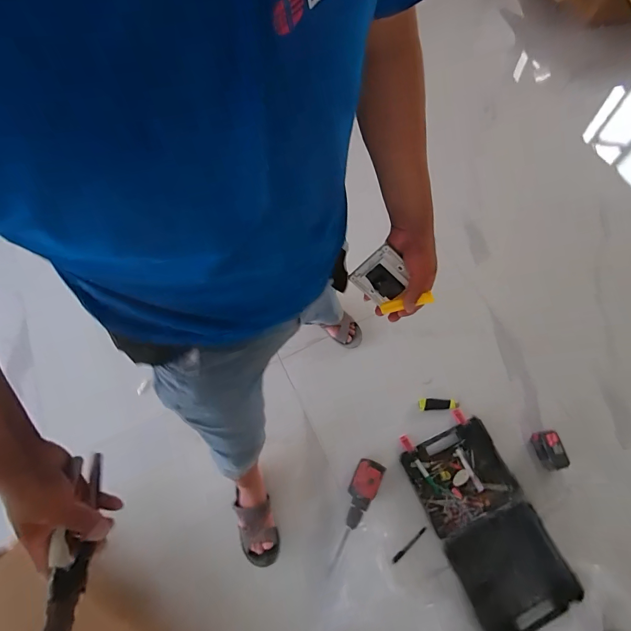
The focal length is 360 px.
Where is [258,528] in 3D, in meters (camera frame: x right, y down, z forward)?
(-0.159, 0.612, 1.068)

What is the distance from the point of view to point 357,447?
1.19 metres

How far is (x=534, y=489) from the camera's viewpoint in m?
1.07

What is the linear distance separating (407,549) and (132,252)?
3.768 ft

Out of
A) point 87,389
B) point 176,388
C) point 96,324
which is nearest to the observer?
point 176,388

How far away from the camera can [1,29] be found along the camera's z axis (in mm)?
138

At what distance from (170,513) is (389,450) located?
2.421 ft

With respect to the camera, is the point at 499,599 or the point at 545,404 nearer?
the point at 499,599

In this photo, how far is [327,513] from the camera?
1113 mm

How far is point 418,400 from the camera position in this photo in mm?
1223

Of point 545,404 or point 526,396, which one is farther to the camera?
point 545,404

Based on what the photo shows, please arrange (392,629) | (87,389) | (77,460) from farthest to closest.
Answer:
(87,389) > (392,629) > (77,460)

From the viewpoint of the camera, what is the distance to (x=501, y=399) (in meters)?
1.20

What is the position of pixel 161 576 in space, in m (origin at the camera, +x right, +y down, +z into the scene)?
(-0.451, 0.776, 1.124)

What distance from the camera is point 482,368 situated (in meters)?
1.25

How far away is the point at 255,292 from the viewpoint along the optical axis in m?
0.35

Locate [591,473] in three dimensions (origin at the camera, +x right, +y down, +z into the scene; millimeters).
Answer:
(866, 495, 1090)

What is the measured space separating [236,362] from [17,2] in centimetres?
44.1

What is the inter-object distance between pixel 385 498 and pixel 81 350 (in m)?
1.07

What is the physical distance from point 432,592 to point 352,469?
380 millimetres

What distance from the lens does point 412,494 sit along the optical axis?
110.8cm

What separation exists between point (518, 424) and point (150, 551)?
1.21 m

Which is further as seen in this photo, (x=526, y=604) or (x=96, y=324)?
(x=96, y=324)
